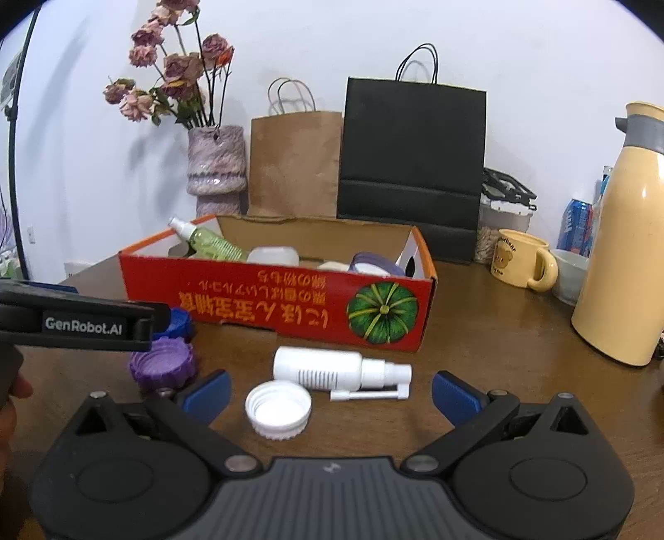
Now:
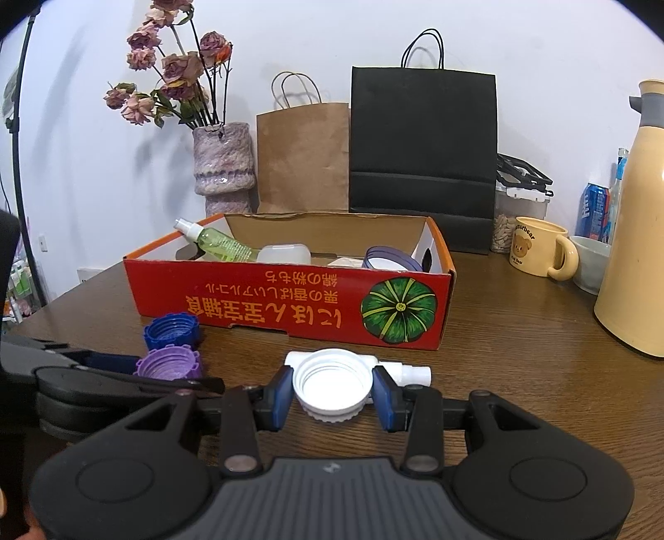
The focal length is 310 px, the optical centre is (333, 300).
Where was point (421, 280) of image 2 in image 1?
[405, 284]
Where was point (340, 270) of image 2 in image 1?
[328, 273]
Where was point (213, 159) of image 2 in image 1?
[207, 160]
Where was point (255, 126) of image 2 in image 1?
[249, 130]
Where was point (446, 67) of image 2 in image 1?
[439, 81]
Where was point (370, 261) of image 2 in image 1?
[357, 265]
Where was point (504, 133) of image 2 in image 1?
[491, 148]
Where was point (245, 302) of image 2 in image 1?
[237, 300]
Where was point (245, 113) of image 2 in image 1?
[241, 117]
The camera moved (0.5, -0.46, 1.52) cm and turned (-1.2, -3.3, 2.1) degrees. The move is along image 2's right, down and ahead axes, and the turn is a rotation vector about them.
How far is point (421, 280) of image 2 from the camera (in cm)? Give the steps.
Same point in image 1: (405, 284)
Lens distortion: small
With the camera's turn undone = (405, 284) rotated by (1.2, 3.3, -2.1) degrees = (423, 274)
Parallax in y = 274 − 280 = -6 px, too small to triangulate
Estimated depth ≈ 22.4 cm
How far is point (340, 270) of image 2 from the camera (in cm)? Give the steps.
Same point in image 1: (328, 273)
Lens distortion: small
With the camera's turn undone = (328, 273) rotated by (1.2, 3.3, -2.1) degrees = (345, 266)
Parallax in x = 345 − 340 = 5 px, too small to triangulate
Estimated depth ≈ 23.4 cm
